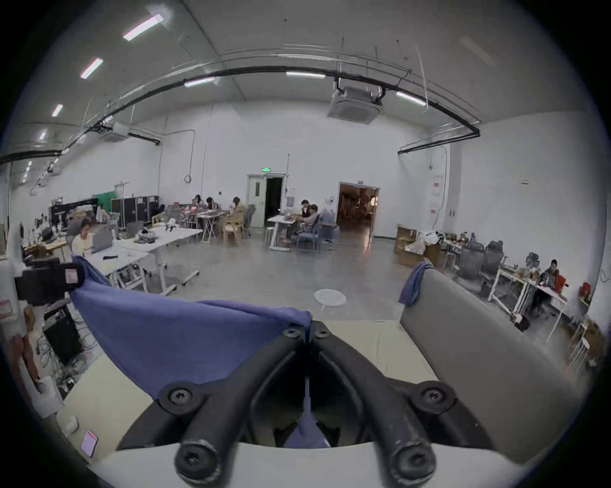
Question: please estimate depth for the point at (165, 185)
Roughly is fine.
Answer: 6.3m

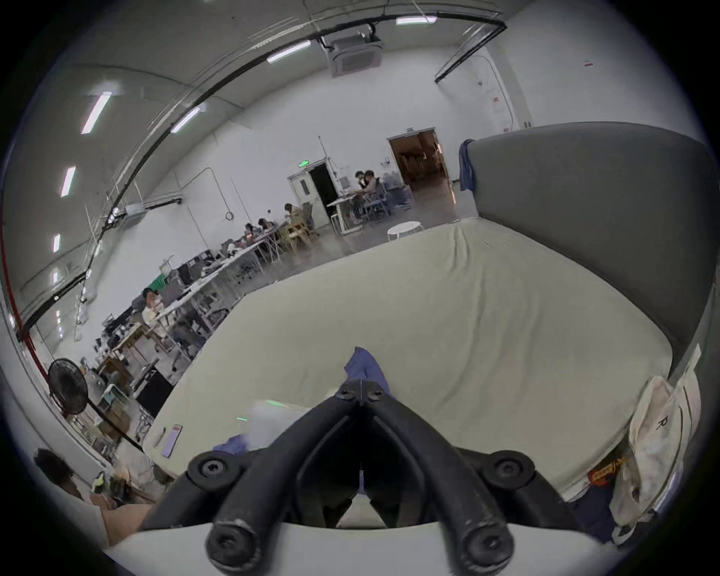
Question: please estimate depth for the point at (291, 153)
Roughly is fine.
Answer: 6.0m

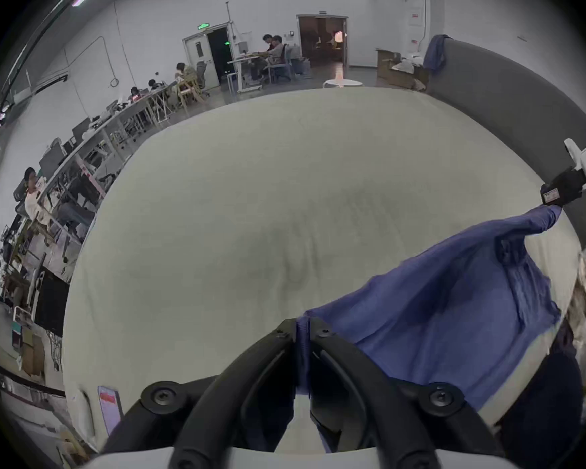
Question: please estimate depth for the point at (148, 257)
Roughly is fine.
Answer: 0.3m

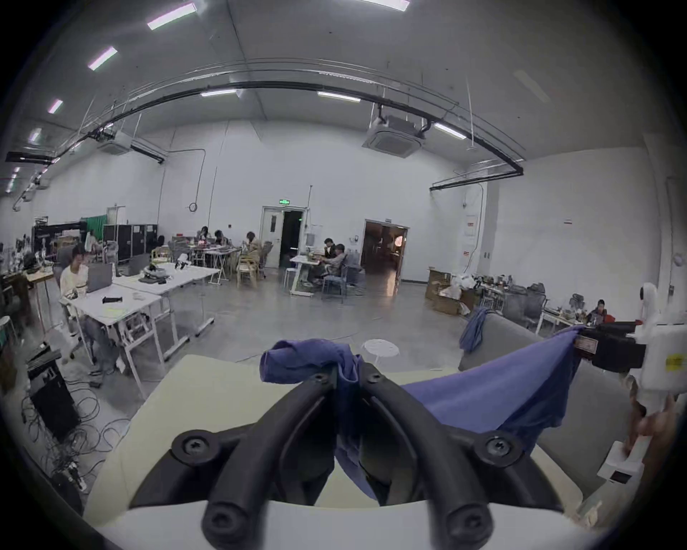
Question: please estimate depth for the point at (402, 152)
Roughly is fine.
Answer: 3.6m

